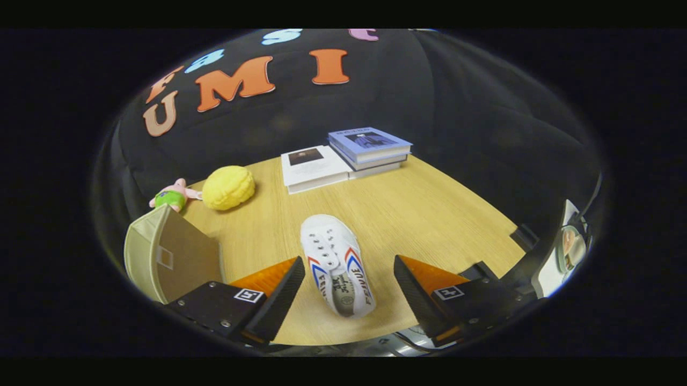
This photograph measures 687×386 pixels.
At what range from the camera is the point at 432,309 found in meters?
0.07

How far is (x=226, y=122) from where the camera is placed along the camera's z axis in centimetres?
52.6

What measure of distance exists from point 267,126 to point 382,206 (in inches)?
23.75

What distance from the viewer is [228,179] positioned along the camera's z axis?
1.155ft

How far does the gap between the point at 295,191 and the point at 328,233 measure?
219mm

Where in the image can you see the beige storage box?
[160, 258]

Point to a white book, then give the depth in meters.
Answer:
(311, 166), 0.478 meters

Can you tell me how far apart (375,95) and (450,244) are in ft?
2.48

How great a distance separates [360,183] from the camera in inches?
17.09

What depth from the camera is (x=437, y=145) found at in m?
0.86

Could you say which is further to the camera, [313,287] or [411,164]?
[411,164]

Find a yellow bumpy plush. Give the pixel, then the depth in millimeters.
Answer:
[228, 187], 345 millimeters

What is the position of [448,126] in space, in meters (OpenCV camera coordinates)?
(0.517, -0.435, 0.721)

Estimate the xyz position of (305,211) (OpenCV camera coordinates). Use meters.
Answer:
(-0.090, 0.028, 0.363)

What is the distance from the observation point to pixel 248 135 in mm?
609

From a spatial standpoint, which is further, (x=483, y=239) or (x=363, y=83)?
(x=363, y=83)

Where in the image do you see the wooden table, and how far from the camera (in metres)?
[430, 215], 0.321 metres

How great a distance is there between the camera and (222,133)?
55.0 cm

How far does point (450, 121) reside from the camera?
0.69 metres

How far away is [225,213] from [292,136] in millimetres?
480

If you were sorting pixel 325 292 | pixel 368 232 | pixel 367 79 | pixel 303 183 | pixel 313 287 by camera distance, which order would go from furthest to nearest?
pixel 367 79 > pixel 303 183 > pixel 368 232 > pixel 313 287 > pixel 325 292
